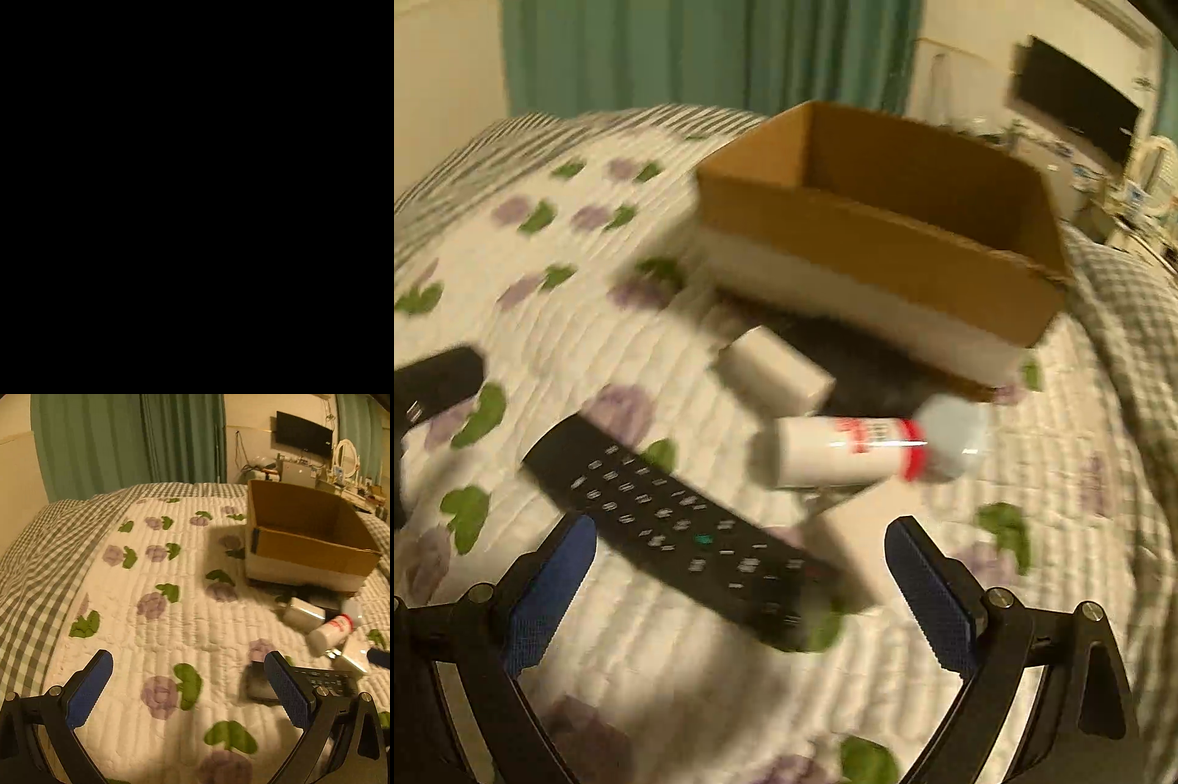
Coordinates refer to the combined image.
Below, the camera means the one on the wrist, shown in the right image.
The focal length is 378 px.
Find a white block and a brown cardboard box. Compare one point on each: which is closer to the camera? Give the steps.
White block: at (773, 372), depth ~ 19.3 cm
Brown cardboard box: at (871, 243), depth ~ 16.1 cm
Depths: 16.1 < 19.3
Closer to the camera: brown cardboard box
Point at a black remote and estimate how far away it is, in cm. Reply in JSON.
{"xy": [682, 525], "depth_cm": 14.6}
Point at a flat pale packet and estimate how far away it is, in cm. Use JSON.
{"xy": [857, 532], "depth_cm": 15.4}
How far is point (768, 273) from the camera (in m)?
0.214
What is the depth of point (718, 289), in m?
0.268
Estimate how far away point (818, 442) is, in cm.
17.3
